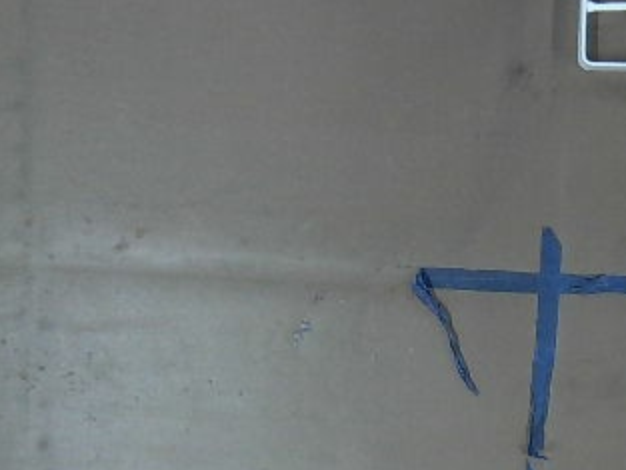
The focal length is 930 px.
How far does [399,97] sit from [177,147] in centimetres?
10.8

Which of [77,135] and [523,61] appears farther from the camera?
[77,135]

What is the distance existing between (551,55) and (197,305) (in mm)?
206

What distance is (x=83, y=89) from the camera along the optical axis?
1.530ft

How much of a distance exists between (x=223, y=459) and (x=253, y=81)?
184 mm

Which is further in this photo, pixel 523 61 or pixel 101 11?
pixel 101 11

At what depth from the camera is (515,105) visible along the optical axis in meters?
0.43

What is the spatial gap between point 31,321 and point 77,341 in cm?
2.4

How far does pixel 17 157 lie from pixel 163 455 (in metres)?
0.16

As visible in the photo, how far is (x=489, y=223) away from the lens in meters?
0.44

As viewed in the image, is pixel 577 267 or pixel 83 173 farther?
pixel 83 173

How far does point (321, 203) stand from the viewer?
45.0 cm

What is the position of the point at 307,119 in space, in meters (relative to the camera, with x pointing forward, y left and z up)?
(0.450, 0.002, 0.054)

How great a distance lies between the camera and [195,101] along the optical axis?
458 millimetres

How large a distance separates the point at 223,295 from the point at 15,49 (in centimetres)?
15.1

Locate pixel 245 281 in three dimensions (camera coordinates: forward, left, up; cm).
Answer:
(45.7, 3.2, -2.2)

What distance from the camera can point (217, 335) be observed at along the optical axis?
0.46 m

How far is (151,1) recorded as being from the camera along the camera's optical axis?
0.46m

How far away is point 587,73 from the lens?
428 mm

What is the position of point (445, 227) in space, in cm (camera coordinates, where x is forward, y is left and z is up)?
(44.1, -6.3, 0.4)

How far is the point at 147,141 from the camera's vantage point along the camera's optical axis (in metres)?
0.46
